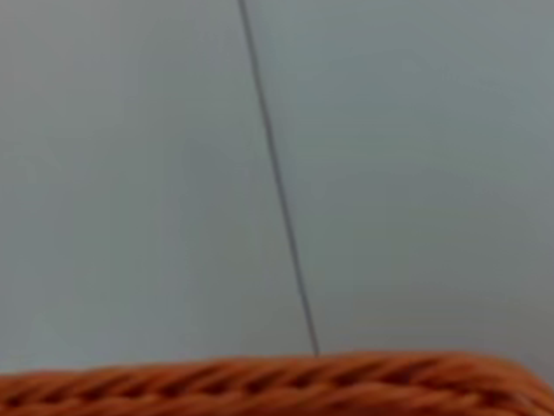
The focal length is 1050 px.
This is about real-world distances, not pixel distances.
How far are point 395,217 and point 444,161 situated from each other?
0.030m

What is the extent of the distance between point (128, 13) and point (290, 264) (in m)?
0.111

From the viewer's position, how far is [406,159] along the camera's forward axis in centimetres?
32.4

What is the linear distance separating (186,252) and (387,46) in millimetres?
146

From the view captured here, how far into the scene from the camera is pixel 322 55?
335mm

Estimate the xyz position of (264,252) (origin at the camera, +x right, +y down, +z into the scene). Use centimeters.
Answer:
(-0.5, 1.6, 38.9)

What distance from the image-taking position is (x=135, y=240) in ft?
1.476

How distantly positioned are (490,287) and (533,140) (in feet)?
0.169

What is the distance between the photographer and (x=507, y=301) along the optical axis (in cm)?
31.5

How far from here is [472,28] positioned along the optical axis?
291 mm

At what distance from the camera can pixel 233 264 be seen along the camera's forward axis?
40.5cm

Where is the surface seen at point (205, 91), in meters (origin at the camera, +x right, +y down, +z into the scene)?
(-0.025, -0.041, 0.382)

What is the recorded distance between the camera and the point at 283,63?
13.71 inches

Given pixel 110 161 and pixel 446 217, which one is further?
pixel 110 161

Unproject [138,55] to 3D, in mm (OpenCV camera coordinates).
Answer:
(-52, -57, 402)

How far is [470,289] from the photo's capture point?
32.3cm

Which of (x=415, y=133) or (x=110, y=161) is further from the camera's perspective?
(x=110, y=161)

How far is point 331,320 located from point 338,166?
0.199 feet

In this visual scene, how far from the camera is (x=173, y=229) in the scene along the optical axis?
1.400ft

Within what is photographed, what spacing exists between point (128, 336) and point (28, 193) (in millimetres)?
84
